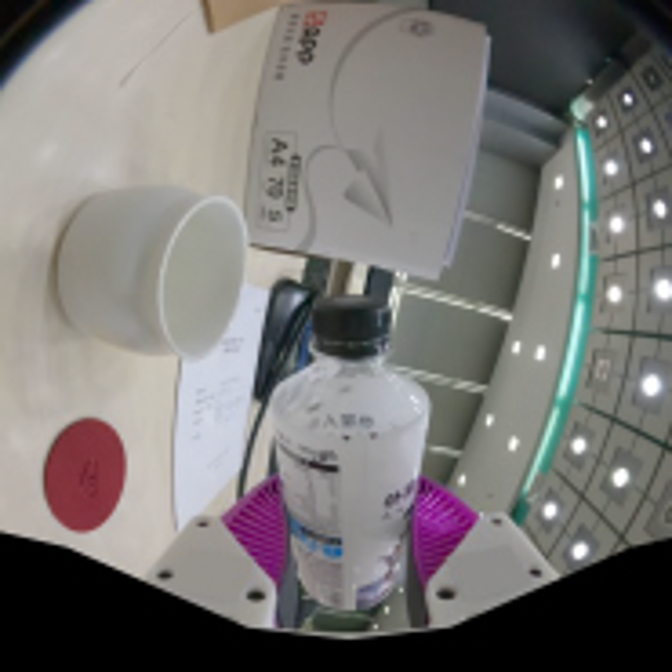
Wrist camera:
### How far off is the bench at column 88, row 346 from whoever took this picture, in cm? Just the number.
15

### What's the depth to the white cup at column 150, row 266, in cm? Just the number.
10

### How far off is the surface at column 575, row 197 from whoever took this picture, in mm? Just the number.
2801

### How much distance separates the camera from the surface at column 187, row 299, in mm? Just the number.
174

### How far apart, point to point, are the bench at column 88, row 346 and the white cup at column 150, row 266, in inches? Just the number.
4

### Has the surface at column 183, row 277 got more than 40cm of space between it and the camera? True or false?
false

